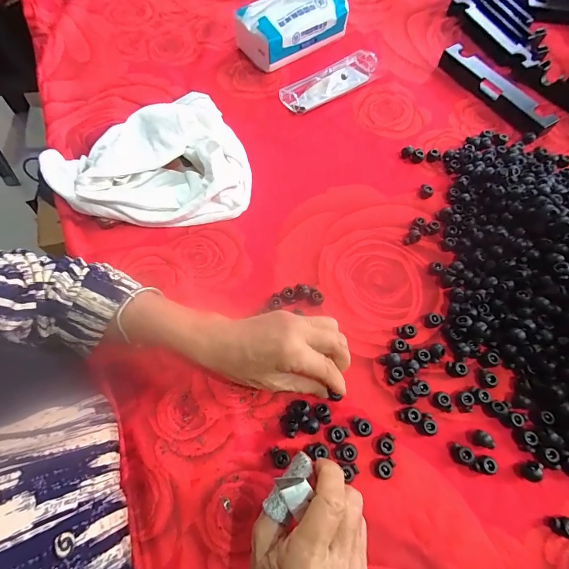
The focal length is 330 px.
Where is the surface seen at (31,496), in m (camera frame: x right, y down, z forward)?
(-0.152, 0.127, 0.198)

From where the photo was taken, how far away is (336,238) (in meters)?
0.394

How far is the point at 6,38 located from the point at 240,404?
0.897 meters

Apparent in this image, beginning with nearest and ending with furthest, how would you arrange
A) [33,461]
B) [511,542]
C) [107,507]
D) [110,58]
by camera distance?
[33,461], [107,507], [511,542], [110,58]

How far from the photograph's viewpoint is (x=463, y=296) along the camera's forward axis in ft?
1.134

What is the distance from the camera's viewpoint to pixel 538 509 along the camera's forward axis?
277mm

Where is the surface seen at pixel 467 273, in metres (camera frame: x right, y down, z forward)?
(0.202, -0.012, 0.360)

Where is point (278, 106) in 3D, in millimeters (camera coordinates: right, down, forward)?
(-8, -259, 480)

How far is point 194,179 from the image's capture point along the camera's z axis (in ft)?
1.295

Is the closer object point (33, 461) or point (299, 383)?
point (33, 461)

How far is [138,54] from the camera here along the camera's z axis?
1.732ft

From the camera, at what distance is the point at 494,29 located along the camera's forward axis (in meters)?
0.522

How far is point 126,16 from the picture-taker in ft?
1.877

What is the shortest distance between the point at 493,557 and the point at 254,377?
0.243m

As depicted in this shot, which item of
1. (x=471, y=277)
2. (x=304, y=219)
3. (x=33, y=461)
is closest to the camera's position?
(x=33, y=461)

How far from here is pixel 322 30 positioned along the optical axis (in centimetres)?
50.6

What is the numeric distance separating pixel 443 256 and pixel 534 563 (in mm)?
286

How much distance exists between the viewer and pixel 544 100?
473 millimetres

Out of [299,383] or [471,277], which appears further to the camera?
[471,277]

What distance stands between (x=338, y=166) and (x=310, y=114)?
98mm

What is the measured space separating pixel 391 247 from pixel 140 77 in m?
0.457

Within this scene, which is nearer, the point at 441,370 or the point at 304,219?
the point at 441,370

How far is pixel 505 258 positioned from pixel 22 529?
0.450 metres
